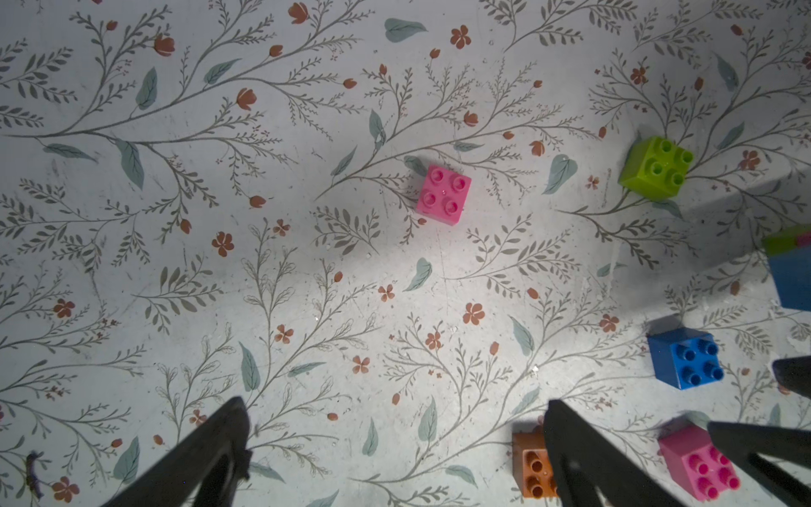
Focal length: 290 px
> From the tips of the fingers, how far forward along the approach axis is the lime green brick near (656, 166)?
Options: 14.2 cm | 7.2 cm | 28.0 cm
14.2 cm
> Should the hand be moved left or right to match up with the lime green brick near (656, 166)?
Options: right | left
right
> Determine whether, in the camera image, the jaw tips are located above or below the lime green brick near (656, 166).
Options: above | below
below
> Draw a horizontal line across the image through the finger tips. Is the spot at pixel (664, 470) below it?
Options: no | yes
yes
